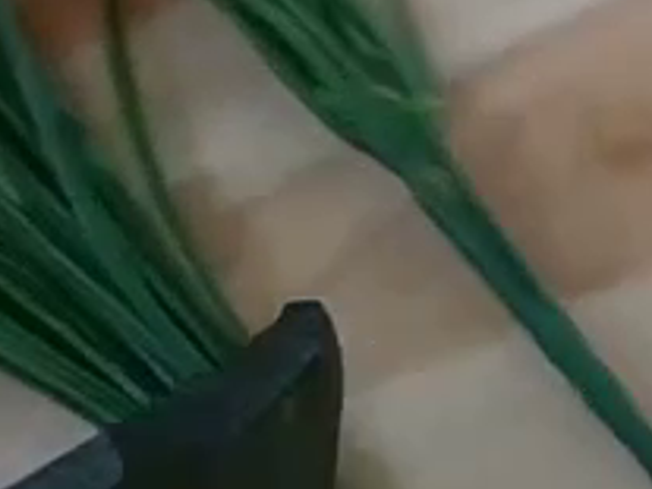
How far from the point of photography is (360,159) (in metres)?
0.164

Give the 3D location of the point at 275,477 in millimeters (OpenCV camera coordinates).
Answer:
(-4, 18, 84)

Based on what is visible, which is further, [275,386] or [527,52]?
[527,52]

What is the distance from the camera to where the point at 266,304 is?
170mm

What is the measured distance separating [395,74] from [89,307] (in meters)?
0.061

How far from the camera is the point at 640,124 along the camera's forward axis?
0.149 metres

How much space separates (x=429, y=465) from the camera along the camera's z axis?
0.536ft

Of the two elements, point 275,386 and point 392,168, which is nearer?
point 275,386

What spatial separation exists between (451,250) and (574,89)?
0.103 feet

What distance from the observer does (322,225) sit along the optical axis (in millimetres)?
166

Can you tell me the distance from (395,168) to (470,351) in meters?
0.031

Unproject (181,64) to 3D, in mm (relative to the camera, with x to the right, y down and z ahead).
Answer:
(-23, -30, 172)

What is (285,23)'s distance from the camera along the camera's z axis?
15.7 cm

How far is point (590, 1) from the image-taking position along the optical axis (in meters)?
0.150

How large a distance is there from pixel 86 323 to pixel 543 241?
0.074m

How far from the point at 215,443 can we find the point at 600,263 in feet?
0.302

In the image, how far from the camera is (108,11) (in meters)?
0.175

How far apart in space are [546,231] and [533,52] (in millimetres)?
28

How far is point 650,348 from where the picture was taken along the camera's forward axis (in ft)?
0.495

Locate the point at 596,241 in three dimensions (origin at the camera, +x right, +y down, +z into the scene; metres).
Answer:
(0.042, 0.000, 0.152)
